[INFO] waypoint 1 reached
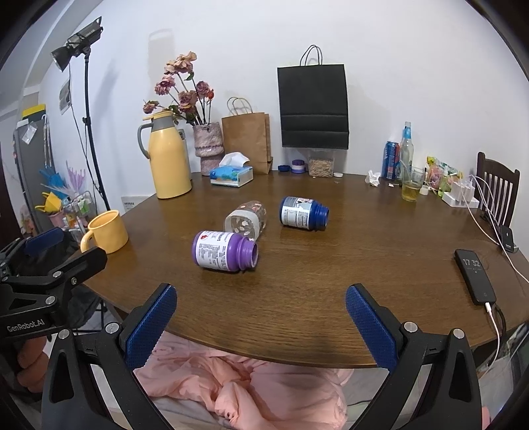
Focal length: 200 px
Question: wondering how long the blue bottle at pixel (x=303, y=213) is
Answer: 4.0 in, roughly.

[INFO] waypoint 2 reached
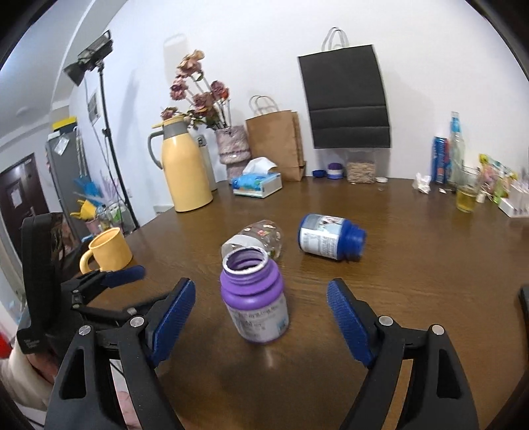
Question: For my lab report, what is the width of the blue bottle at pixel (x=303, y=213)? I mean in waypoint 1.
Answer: Maybe 2.6 in.

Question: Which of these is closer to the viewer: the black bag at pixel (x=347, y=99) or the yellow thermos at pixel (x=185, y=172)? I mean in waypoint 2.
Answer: The black bag is closer to the camera.

